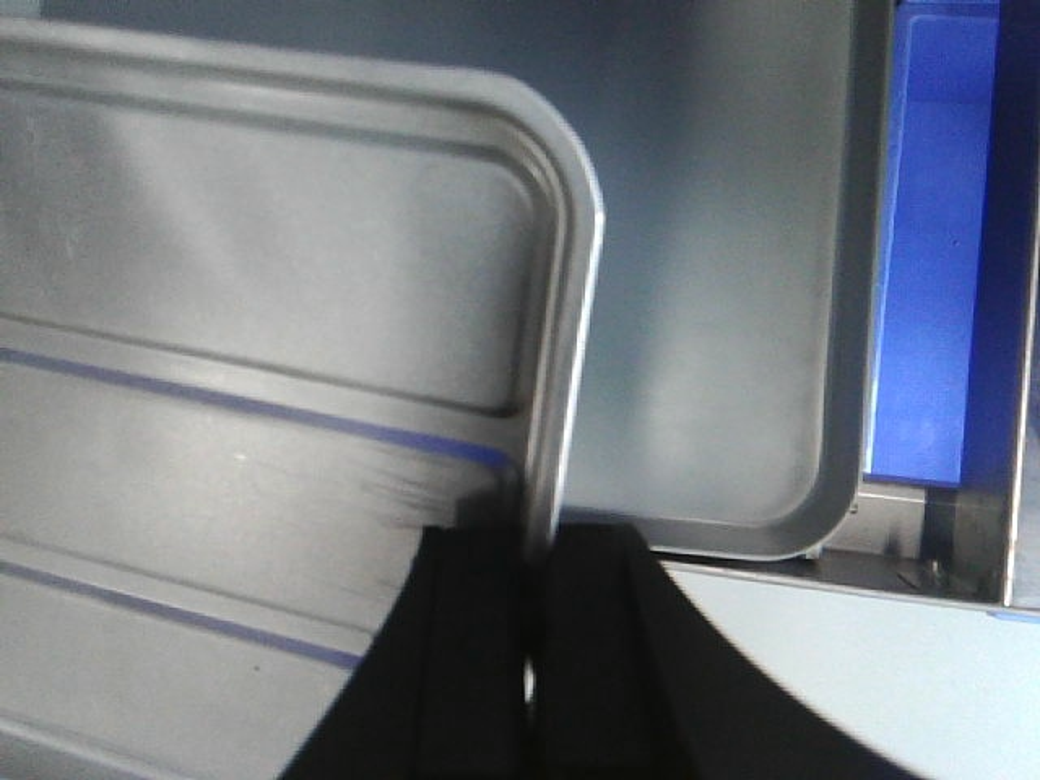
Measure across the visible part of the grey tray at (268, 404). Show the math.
Actual size ≈ 10.2 cm
Opposite edges: (242, 637), (308, 56)
Size in the image = √((308 − 242)² + (637 − 56)²) = 585 px
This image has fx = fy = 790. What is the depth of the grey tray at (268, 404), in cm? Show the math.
Depth = focal length × actual size / size in the image = 790 × 10.2 / 585 = 13.8 cm
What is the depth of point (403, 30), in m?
0.317
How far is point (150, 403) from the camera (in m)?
0.154
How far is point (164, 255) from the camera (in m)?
0.152
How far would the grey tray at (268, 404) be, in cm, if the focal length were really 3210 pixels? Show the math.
Depth = focal length × actual size / size in the image = 3210 × 10.2 / 585 = 56.0 cm
